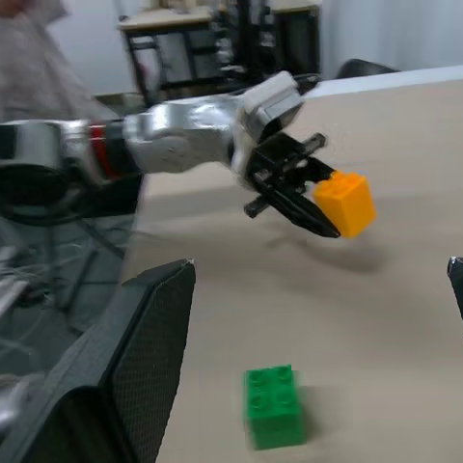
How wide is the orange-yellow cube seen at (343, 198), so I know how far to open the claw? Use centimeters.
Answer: about 4.1 cm
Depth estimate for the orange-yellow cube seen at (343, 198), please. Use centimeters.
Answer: about 29.8 cm
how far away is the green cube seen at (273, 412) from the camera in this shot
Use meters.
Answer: about 0.203 m
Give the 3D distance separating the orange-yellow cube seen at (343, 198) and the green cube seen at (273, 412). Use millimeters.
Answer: about 163 mm
